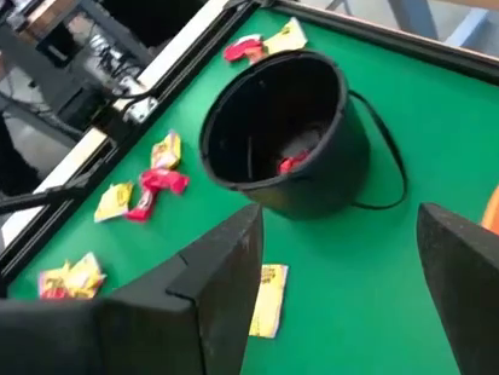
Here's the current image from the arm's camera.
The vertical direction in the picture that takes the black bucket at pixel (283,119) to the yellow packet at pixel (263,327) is down.
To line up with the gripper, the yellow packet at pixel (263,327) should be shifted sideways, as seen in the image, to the right.
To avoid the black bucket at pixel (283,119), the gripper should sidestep right.
